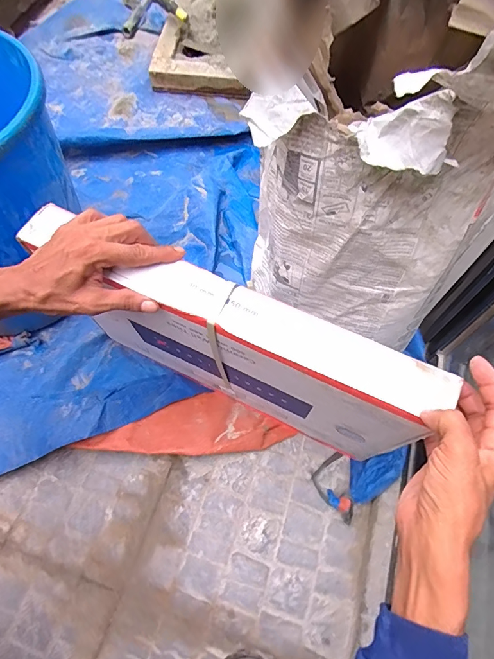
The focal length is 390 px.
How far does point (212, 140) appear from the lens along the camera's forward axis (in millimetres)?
909

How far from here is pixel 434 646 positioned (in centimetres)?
24.2

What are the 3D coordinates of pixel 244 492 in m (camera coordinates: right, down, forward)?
(-0.003, 0.243, 0.577)

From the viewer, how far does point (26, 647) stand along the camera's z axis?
489 millimetres

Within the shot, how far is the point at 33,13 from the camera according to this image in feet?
3.594

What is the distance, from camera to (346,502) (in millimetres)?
553

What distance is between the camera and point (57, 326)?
69.6 centimetres

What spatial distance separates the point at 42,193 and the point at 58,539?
0.478 metres

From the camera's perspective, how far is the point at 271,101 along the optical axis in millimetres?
323

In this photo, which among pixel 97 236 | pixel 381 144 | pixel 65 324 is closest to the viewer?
pixel 381 144

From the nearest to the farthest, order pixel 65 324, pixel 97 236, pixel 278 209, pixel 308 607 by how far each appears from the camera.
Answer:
pixel 97 236 < pixel 278 209 < pixel 308 607 < pixel 65 324

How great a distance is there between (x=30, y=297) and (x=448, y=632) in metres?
0.404

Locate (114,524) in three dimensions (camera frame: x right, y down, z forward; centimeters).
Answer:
(-19.1, 28.0, 55.6)

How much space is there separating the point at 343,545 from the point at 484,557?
0.631 feet

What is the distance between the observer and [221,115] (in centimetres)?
96.8

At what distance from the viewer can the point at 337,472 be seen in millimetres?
592

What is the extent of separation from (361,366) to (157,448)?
35.9 centimetres

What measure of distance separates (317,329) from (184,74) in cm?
89.3

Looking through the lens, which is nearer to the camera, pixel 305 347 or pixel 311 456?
pixel 305 347

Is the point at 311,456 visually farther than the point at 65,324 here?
No

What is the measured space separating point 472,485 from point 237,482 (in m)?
0.383

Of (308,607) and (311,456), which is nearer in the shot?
(308,607)

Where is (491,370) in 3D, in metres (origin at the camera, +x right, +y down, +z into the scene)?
(0.202, 0.034, 0.320)
